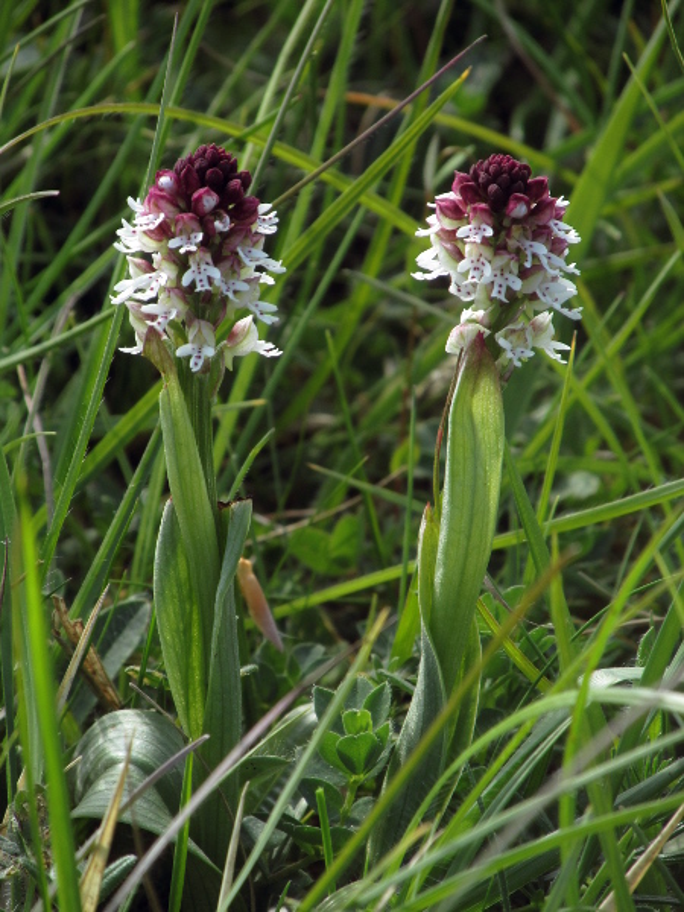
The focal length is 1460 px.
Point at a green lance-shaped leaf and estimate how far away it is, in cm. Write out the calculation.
Position in the image: (184, 513)
Edges: (157, 333), (199, 731)
Apparent size = sqrt((199 - 157)^2 + (731 - 333)^2) = 400 px
True size: about 5.6 cm
Depth = focal length * true size / apparent size = 1460 * 5.6 / 400 = 20.4 cm
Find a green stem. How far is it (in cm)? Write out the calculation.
Position in the image: (202, 432)
Edges: (187, 365), (221, 549)
Apparent size = sqrt((221 - 187)^2 + (549 - 365)^2) = 187 px
True size: about 2.7 cm
Depth = focal length * true size / apparent size = 1460 * 2.7 / 187 = 21.1 cm
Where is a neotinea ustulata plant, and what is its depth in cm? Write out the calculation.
Position in the image: (192, 357)
Edges: (198, 151), (210, 856)
Apparent size = sqrt((210 - 198)^2 + (856 - 151)^2) = 705 px
True size: about 9.9 cm
Depth = focal length * true size / apparent size = 1460 * 9.9 / 705 = 20.5 cm
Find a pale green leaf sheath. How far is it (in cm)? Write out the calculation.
Position in the image: (465, 506)
Edges: (447, 692), (484, 339)
Apparent size = sqrt((484 - 447)^2 + (692 - 339)^2) = 355 px
True size: about 4.9 cm
Depth = focal length * true size / apparent size = 1460 * 4.9 / 355 = 20.2 cm
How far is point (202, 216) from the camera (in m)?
0.199
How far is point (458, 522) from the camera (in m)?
0.204
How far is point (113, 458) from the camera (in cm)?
27.7
